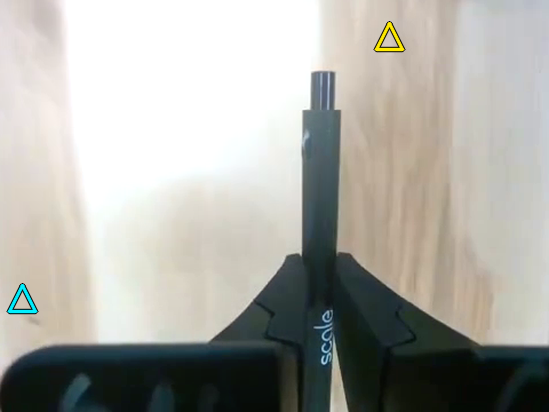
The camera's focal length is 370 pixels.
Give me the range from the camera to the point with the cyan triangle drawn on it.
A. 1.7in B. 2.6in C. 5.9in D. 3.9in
C
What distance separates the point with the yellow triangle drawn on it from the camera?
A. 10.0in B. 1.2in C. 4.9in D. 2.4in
C
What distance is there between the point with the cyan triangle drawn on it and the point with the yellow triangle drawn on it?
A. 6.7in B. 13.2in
A
